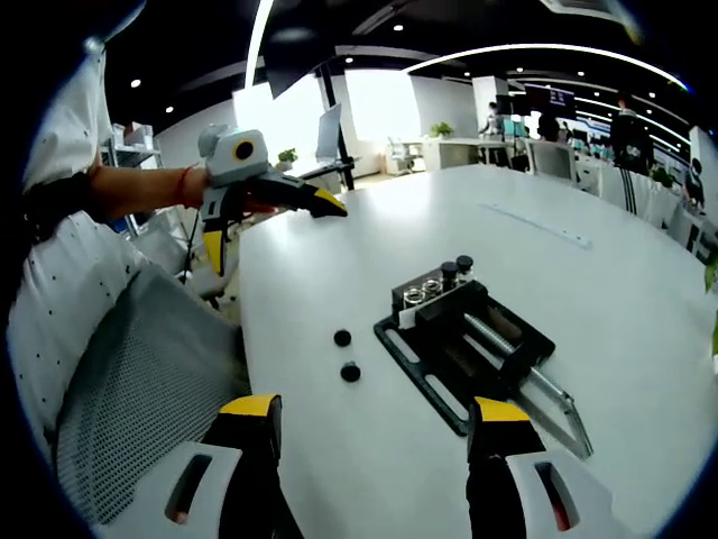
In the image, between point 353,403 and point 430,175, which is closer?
point 353,403

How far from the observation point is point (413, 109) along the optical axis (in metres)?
4.198

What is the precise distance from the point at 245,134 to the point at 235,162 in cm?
3.5

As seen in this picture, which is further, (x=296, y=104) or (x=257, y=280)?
(x=296, y=104)

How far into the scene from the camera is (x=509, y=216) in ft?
1.525

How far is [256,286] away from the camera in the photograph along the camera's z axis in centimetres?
38.3

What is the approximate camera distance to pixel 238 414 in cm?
10.7

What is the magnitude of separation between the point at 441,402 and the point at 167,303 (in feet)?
1.035

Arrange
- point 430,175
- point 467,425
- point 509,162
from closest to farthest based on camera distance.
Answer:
point 467,425 → point 430,175 → point 509,162

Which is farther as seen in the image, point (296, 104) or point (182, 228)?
point (296, 104)

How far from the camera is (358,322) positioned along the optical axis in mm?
276

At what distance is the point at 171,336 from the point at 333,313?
0.207 meters

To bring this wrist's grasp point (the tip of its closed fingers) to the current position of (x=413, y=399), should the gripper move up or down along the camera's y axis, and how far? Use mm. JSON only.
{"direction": "down", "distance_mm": 35}

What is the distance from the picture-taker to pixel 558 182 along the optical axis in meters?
0.731

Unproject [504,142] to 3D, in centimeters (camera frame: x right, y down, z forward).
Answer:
(231.1, -248.8, 304.0)

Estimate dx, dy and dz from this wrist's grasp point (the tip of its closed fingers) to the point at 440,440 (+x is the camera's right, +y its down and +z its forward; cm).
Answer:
(5.1, 5.7, 2.6)

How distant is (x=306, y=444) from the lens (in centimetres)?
16.4

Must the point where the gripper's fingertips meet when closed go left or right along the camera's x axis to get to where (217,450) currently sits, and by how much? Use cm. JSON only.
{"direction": "left", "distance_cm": 7.2}

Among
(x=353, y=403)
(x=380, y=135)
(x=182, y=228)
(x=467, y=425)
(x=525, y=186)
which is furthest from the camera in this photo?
(x=380, y=135)

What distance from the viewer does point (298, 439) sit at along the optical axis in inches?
6.62

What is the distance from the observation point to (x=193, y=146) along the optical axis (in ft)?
9.107

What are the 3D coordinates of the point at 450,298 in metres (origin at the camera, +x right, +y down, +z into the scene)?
(0.077, 0.010, 0.217)

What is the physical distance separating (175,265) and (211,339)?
146.5 cm

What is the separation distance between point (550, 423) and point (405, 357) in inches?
6.03

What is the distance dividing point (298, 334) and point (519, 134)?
4422 mm

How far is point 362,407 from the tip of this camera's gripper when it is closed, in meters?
0.077

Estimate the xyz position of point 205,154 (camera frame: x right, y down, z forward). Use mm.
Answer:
(-186, -151, 192)
